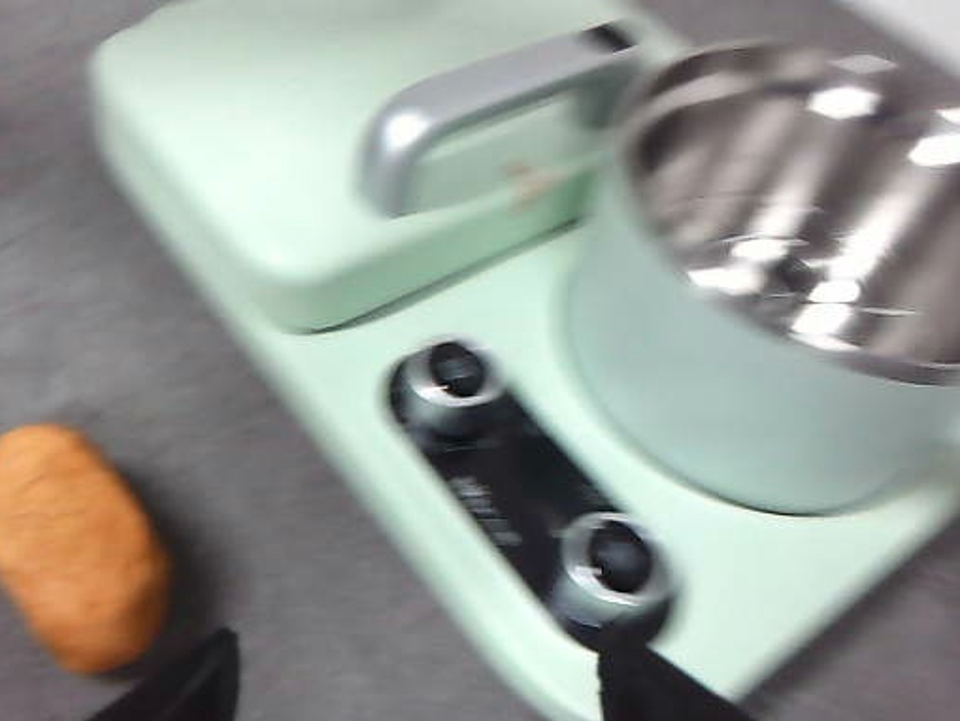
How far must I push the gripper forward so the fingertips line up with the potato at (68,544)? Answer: ~5.9 in
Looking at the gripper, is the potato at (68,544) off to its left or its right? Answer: left
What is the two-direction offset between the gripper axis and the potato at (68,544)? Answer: left 4.6 in and down 2.4 in
